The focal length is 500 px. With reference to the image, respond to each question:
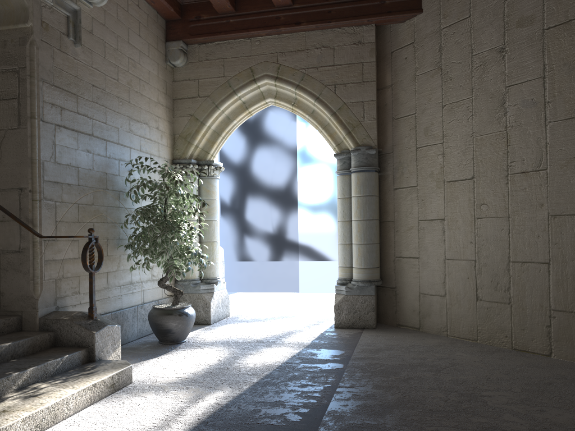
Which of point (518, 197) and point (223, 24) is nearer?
point (518, 197)

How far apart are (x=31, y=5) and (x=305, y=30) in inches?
99.1

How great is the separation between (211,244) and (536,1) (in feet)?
11.9

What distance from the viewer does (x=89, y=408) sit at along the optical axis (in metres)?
2.66

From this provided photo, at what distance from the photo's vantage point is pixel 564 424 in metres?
2.33

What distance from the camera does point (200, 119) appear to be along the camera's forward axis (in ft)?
17.1

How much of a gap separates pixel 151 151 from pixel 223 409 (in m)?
2.98

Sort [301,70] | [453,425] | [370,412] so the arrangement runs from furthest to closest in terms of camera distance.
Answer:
1. [301,70]
2. [370,412]
3. [453,425]

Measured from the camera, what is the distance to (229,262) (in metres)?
11.6

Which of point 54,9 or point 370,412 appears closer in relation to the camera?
point 370,412

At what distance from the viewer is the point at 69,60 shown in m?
3.65

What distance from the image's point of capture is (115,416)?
8.29ft

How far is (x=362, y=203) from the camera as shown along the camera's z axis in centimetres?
479

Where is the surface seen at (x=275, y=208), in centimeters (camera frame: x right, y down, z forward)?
(-16, -42, 695)

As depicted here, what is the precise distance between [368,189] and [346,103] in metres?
0.87

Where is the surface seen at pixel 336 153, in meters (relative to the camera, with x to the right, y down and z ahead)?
(0.50, -0.88, 5.11)

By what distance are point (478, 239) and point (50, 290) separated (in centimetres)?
328

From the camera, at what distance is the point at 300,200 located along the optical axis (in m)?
6.87

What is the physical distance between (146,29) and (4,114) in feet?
6.29

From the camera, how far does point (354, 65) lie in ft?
15.9

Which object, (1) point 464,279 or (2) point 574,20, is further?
(1) point 464,279

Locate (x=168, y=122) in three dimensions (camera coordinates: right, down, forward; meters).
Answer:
(-1.24, -1.21, 5.17)

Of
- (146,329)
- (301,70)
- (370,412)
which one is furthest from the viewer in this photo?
(301,70)
